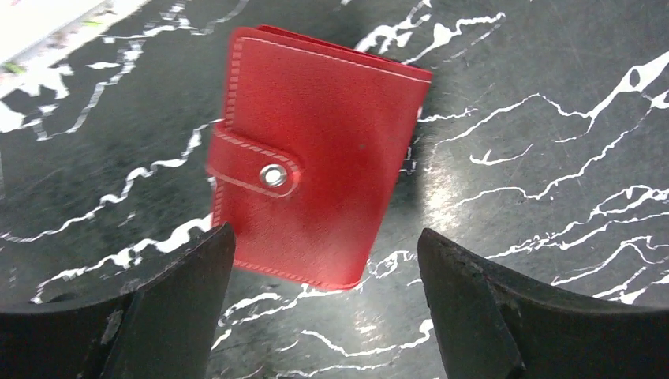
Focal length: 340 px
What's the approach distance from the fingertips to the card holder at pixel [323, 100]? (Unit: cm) Approx. 3 centimeters
